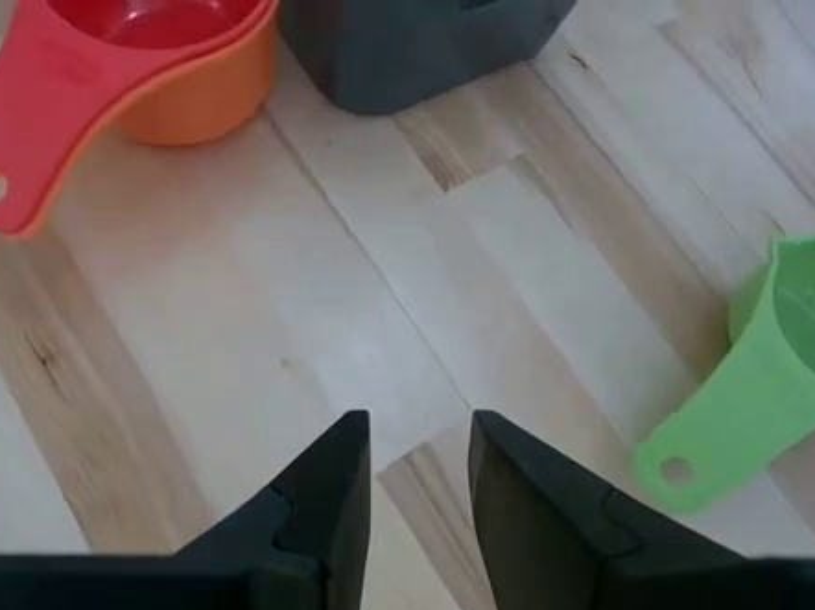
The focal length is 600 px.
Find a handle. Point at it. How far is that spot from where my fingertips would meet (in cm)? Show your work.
Where the fingertips would meet: at (423, 439), depth ~ 10.9 cm
Handle: at (59, 74), depth ~ 17.4 cm
Forward = object depth - fingertip depth = 17.4 - 10.9 = 6.5 cm
Right of the fingertips ~ -10.0 cm
Down from the fingertips ~ -9.6 cm
Total distance = sqrt(forward**2 + right**2 + down**2) = sqrt(6.5**2 + (-10.0)**2 + (-9.6)**2) = 15.3 cm
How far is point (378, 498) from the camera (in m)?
0.206
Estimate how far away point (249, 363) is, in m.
0.213
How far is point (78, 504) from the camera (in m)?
0.189
